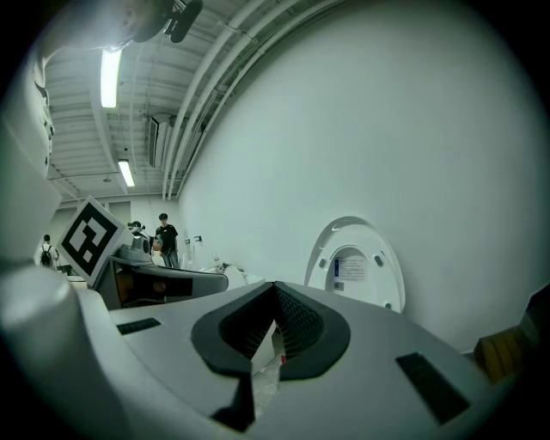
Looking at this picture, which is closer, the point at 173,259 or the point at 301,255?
the point at 301,255

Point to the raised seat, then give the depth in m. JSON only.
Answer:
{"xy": [356, 263], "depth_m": 0.492}

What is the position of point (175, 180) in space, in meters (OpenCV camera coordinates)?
(-2.521, -0.981, 2.769)

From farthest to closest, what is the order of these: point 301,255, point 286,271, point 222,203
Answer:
point 222,203, point 286,271, point 301,255

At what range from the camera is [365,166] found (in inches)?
20.07

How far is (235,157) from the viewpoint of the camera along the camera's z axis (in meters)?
1.21

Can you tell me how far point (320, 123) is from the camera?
0.62 meters

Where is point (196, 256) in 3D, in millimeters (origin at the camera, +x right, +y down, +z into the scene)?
(-1729, 844, 2555)

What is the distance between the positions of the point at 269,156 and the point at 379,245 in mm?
874

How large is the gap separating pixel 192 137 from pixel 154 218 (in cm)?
323.0

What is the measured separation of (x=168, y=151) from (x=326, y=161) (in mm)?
2514

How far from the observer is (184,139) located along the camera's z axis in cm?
154.9

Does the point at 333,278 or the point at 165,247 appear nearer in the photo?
the point at 333,278

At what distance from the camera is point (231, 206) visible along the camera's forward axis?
4.354 feet

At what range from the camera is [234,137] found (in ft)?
3.99

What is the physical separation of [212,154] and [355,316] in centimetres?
201.5

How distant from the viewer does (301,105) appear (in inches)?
26.89

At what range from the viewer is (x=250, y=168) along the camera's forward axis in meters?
1.07
